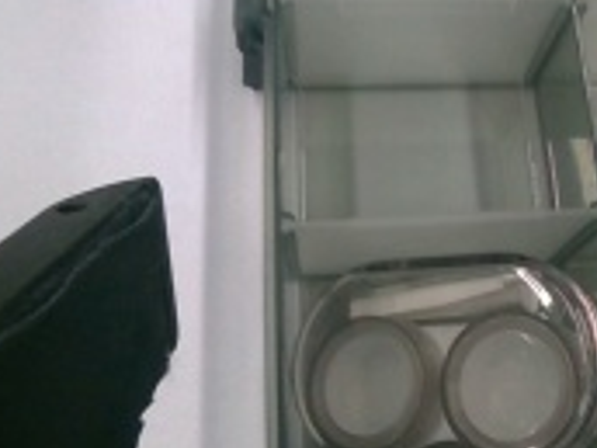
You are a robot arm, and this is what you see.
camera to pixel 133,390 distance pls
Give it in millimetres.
about 88 millimetres
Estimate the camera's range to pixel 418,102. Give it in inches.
about 7.5 inches
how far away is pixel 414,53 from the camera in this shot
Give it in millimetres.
about 175 millimetres
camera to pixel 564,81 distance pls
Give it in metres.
about 0.160 metres
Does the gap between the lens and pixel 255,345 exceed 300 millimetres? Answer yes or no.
no
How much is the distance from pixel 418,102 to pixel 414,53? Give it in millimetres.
about 18 millimetres
